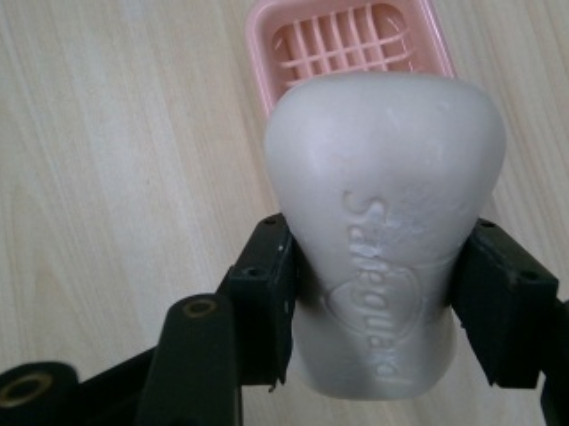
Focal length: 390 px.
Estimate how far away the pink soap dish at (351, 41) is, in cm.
17.2
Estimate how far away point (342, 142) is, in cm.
6.9
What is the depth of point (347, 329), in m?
0.08
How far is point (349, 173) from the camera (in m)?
0.07
